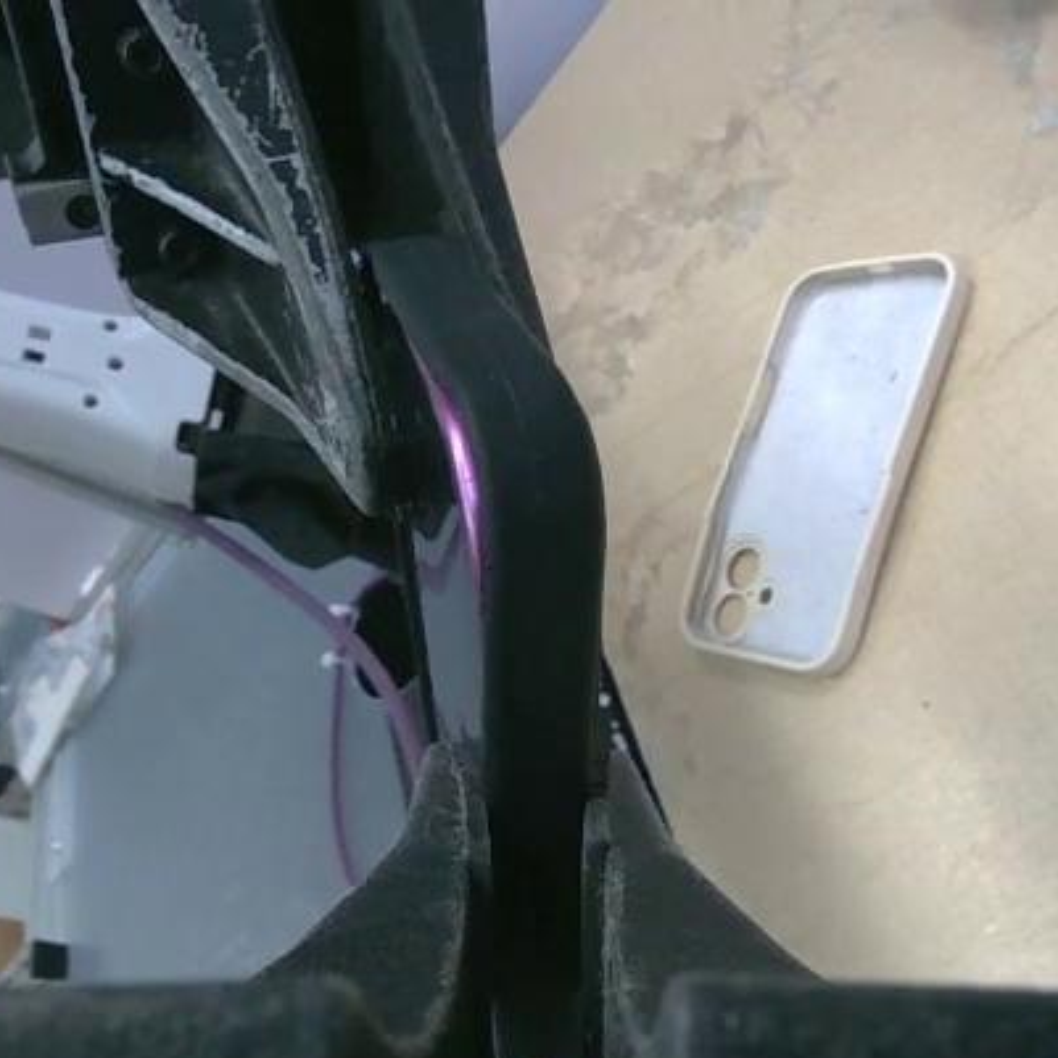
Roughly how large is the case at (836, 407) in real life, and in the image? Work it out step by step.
Actual span ≈ 15.6 cm
Edges: (756, 663), (884, 258)
Apparent span = sqrt((884 - 756)^2 + (663 - 258)^2) = 425 px
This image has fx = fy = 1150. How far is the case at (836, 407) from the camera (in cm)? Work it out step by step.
Depth = focal length * actual span / apparent span = 1150 * 15.6 / 425 = 42.2 cm
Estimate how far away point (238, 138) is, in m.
0.14
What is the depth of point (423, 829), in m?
0.11
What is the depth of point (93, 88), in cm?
17.0
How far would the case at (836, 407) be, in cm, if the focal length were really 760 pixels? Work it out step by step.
Depth = focal length * actual span / apparent span = 760 * 15.6 / 425 = 27.9 cm
